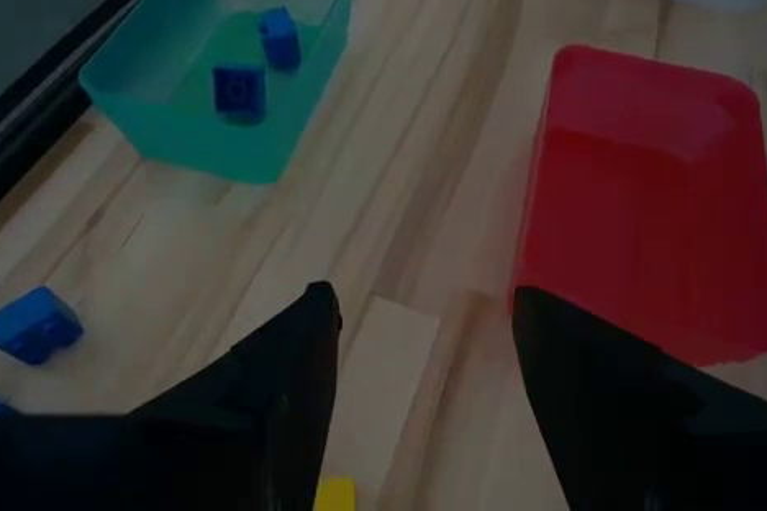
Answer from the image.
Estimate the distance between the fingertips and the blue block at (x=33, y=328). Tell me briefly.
0.252 m.
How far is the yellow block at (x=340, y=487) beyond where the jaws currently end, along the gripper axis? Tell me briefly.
Still 0.096 m.
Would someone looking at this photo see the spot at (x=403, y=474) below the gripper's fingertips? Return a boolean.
True.
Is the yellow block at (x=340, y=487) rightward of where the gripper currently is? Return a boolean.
False
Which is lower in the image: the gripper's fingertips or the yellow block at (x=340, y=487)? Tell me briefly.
In the image, the yellow block at (x=340, y=487) appears lower than the gripper's fingertips.
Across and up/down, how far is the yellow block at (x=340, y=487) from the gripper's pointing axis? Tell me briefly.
Move 0.032 m to the left and 0.149 m down.
